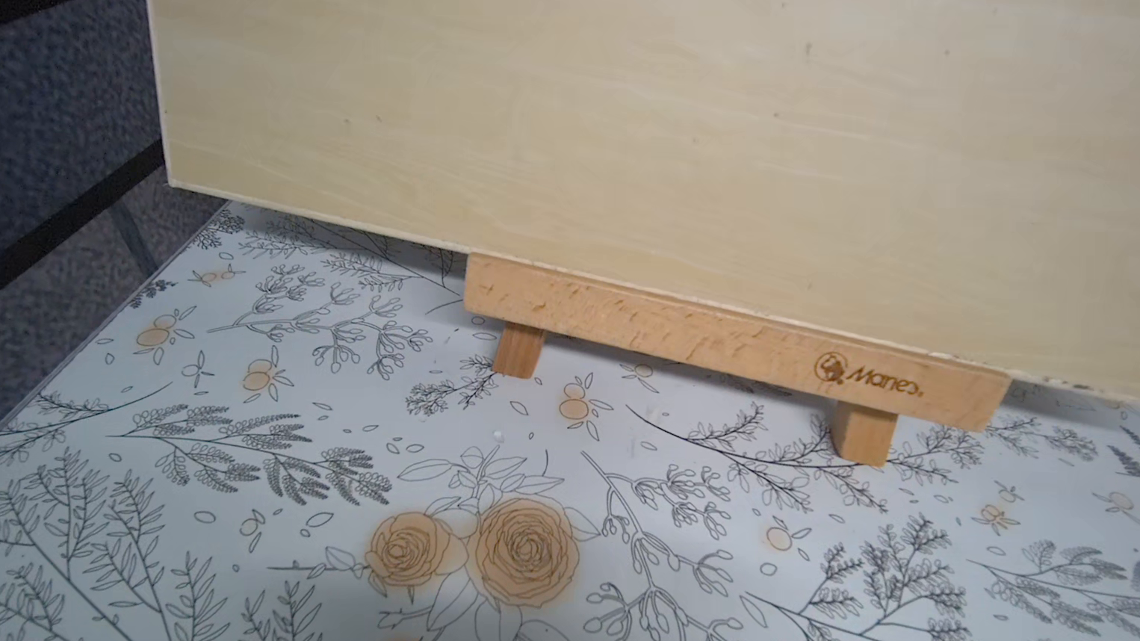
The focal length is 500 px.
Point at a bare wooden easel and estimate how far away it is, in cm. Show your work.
Pixel: (882, 382)
Edges: (472, 312), (982, 428)
Apparent size = sqrt((982 - 472)^2 + (428 - 312)^2) = 523 px
Real size: about 18.4 cm
Distance from the camera = focal length * real size / apparent size = 500 * 18.4 / 523 = 17.6 cm
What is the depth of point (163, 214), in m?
0.33
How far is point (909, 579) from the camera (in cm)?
18.6
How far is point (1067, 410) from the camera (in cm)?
24.7
